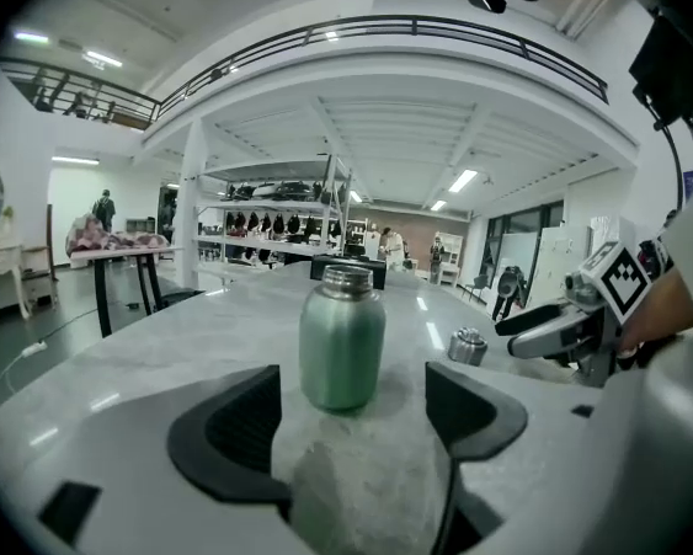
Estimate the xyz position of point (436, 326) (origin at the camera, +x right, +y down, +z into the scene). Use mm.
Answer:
(177, 98, 336)

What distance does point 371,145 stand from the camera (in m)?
2.93

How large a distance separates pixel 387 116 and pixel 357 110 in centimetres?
41.0

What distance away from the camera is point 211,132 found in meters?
2.25

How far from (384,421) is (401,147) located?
3718 mm

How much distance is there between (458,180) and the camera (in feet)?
9.27

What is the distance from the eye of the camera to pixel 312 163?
1.57 metres

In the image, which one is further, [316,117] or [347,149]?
[347,149]

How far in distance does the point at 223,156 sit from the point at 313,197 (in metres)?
3.81

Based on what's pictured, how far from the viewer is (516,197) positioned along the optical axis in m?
3.25

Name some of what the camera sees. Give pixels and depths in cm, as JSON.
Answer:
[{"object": "cup", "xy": [342, 337], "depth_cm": 13.3}]

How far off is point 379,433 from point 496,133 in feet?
10.72

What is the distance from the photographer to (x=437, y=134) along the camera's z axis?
2.17m

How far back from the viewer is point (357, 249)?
3.29m

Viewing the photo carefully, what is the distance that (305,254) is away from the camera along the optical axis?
1.67 m

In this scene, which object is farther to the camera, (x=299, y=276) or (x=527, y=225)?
(x=527, y=225)

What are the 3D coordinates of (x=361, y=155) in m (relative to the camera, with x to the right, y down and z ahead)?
(0.278, -2.481, 3.356)
